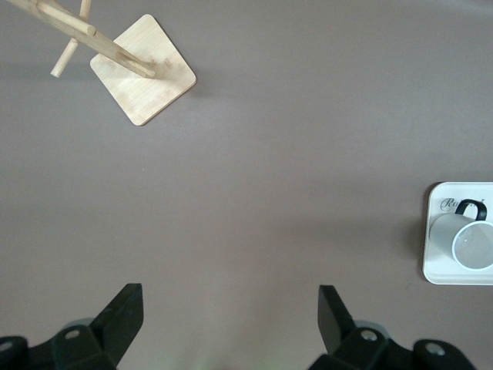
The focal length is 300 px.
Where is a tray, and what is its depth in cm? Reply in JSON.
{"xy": [447, 273], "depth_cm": 63.4}
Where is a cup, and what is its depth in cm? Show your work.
Position in the image: (471, 243)
Endpoints: (461, 202), (461, 265)
Size in pixels = 265 - 202 = 63 px
True size ~ 12.7 cm
Depth = focal length * true size / size in pixels = 300 * 12.7 / 63 = 60.5 cm
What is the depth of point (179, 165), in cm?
62.9
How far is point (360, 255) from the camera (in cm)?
64.1
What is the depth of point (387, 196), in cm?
62.1
